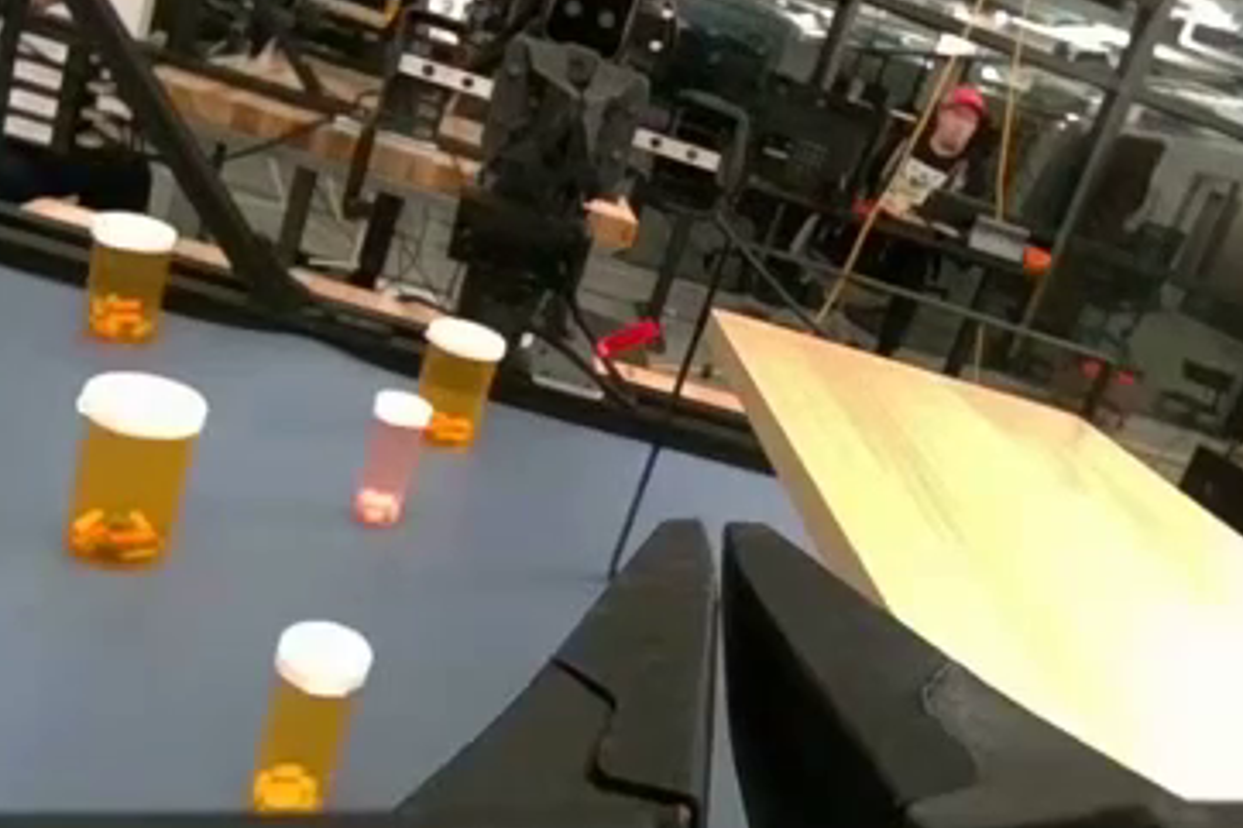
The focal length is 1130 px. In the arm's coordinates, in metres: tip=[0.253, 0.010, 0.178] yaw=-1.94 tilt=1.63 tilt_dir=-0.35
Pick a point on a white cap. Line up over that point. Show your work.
White cap: at (152, 410)
Where the gripper would land: below the picture
Error right in the picture ≈ -0.166 m
Error up in the picture ≈ 0.336 m
Picture right, in the arm's axes = (cos(yaw), sin(yaw)) = (cos(-1.94), sin(-1.94)) = (-0.361, -0.933)
Picture up, in the arm's axes = (-sin(yaw), cos(yaw)) = (0.933, -0.361)
Move = error right × picture right + error up × picture up = -0.166 × (-0.361, -0.933) + 0.336 × (0.933, -0.361) = (0.373, 0.034) m
Target = tip + move = (0.253, 0.010) + (0.373, 0.034) = (0.626, 0.044) m
Length of the move = √(0.373² + 0.034²) = 0.375 m
Lined up before the move (within 0.02 m)? 0.375 ≥ 0.02, so no
